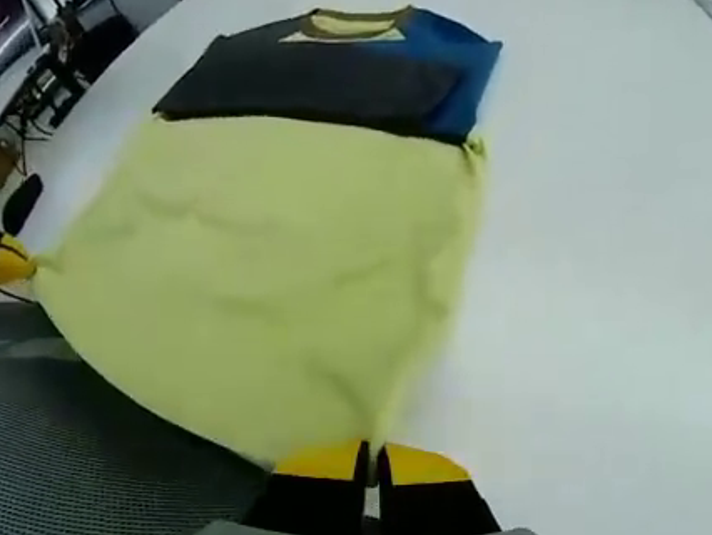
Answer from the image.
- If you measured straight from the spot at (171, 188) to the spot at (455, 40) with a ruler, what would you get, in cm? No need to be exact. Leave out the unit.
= 30
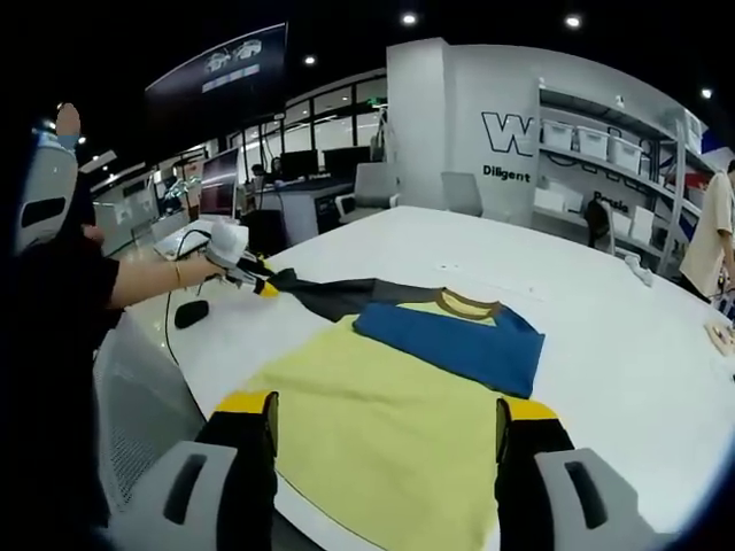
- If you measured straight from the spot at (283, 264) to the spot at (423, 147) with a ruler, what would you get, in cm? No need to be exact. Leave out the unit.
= 227
